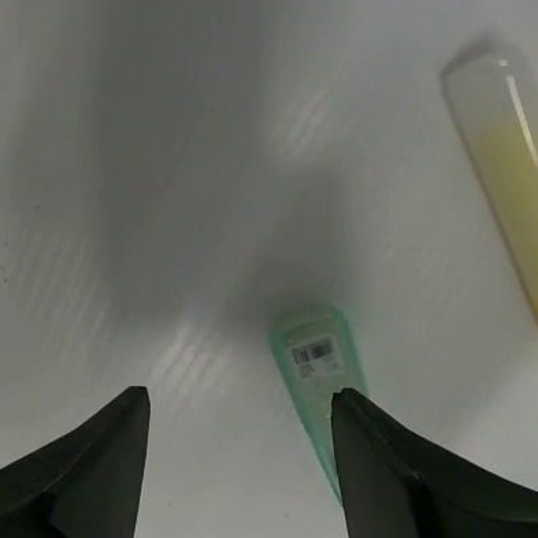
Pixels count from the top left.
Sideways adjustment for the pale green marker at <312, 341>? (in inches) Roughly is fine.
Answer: Roughly 1 inch to the right.
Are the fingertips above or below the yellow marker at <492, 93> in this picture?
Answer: The fingertips appear below the yellow marker at <492, 93> in the picture.
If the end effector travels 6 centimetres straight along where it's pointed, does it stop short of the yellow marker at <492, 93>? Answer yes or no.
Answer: yes
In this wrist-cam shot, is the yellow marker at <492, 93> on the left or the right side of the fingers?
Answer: From what I can see, right.
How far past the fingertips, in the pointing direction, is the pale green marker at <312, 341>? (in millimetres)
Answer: About 32 millimetres along the axis.
